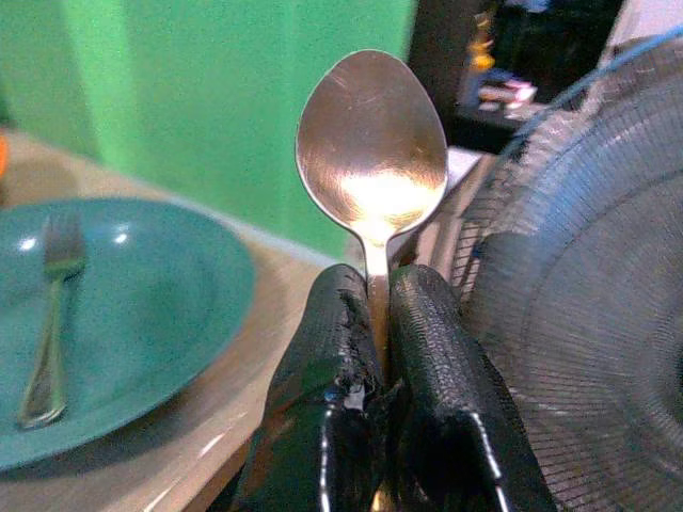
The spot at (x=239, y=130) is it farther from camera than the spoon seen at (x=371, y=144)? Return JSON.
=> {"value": true}
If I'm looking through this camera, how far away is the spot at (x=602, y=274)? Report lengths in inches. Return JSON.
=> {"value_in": 11.6}
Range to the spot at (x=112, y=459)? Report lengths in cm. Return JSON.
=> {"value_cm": 19.6}
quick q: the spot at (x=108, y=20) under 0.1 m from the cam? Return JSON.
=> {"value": false}
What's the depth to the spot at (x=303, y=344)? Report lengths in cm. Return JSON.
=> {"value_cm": 6.9}
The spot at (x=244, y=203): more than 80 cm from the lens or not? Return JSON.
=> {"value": false}
